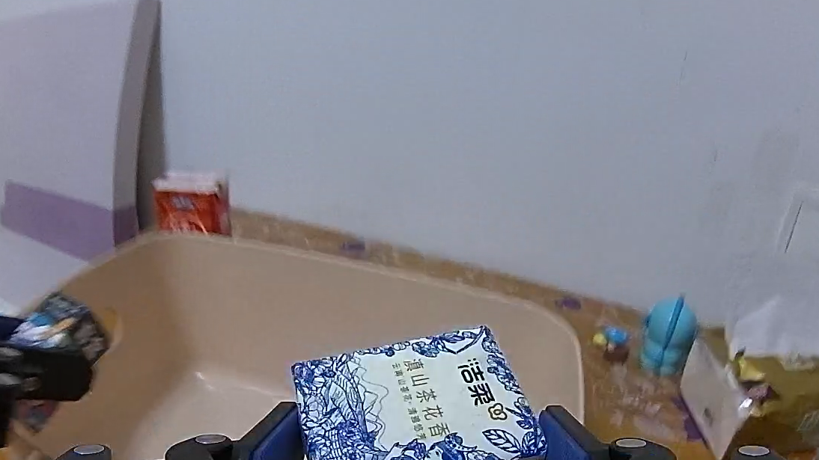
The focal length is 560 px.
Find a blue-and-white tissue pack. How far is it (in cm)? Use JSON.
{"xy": [418, 424], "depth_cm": 13.3}
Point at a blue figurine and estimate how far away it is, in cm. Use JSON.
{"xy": [671, 327], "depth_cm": 44.3}
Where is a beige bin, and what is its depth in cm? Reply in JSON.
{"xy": [209, 320], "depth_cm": 38.9}
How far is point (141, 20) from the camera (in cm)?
61.7
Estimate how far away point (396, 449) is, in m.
0.128
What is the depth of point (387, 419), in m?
0.133
